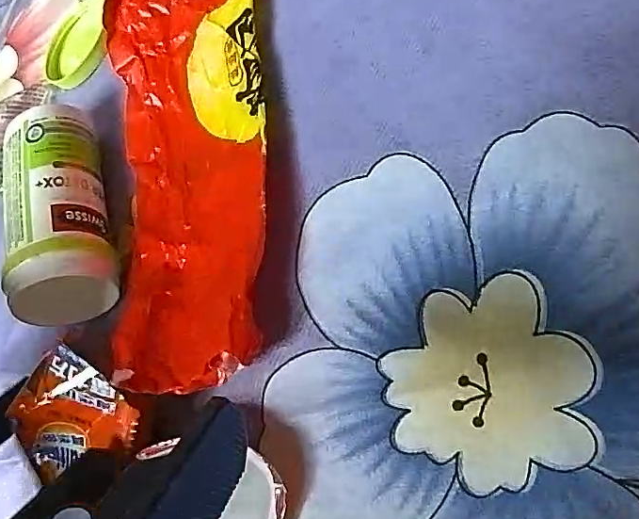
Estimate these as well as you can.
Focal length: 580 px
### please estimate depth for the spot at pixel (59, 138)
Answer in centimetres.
Somewhere near 23.9 centimetres.

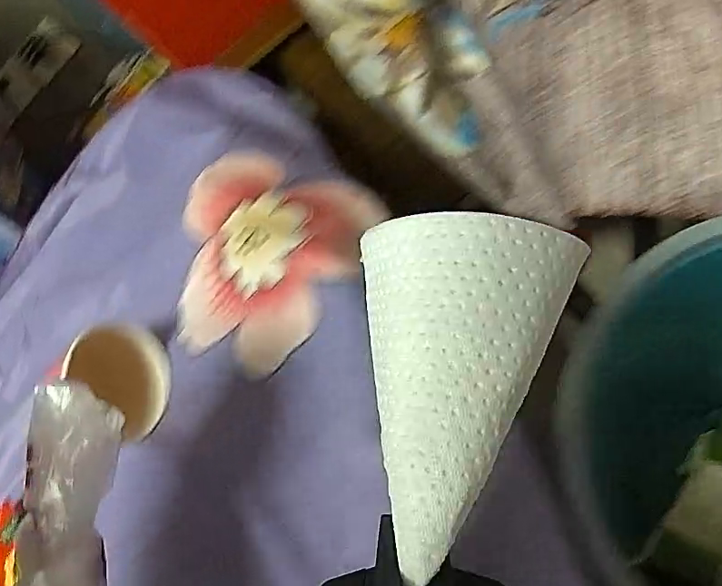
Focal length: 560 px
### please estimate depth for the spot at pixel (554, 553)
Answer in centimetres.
Somewhere near 17.6 centimetres.

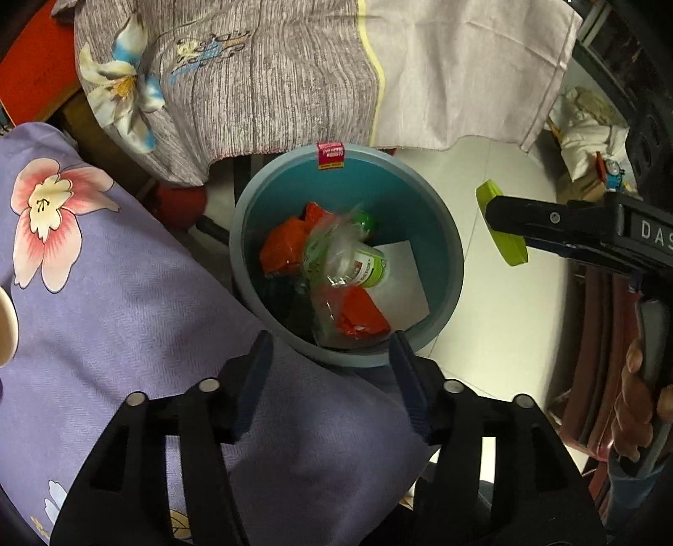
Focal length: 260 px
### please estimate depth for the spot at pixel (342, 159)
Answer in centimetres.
Somewhere near 27.7 centimetres.

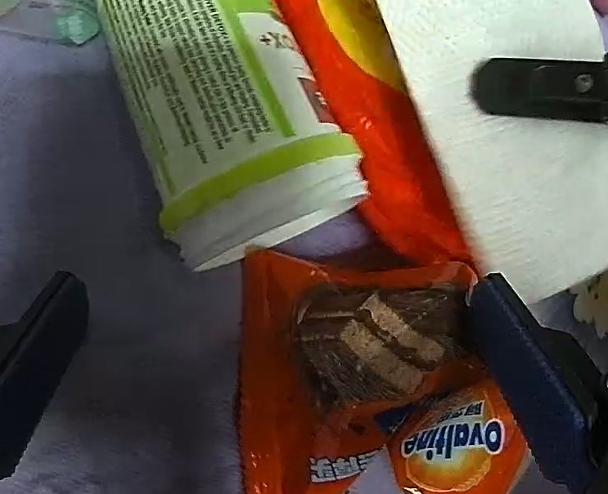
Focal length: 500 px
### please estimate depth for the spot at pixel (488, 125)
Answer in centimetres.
Somewhere near 13.9 centimetres.

